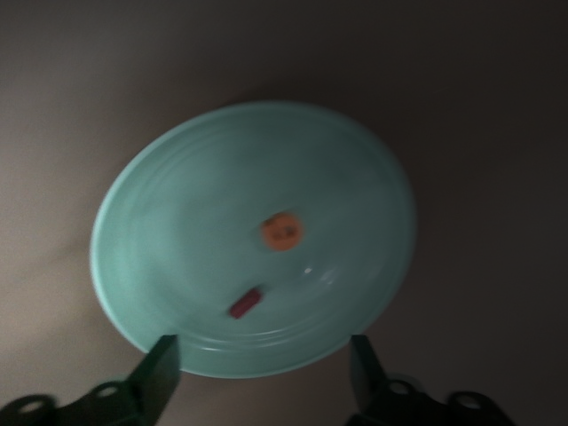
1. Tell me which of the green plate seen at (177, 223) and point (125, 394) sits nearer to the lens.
point (125, 394)
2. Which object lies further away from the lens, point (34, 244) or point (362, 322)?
point (362, 322)
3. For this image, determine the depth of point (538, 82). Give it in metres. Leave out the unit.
0.231
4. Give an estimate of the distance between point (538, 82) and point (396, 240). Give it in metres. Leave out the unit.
0.144
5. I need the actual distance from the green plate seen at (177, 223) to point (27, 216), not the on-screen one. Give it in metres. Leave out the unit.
0.082
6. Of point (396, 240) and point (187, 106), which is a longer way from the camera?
point (396, 240)
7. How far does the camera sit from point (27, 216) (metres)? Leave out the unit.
0.191
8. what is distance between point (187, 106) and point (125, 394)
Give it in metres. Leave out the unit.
0.140
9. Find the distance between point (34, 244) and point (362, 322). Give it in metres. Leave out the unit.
0.220
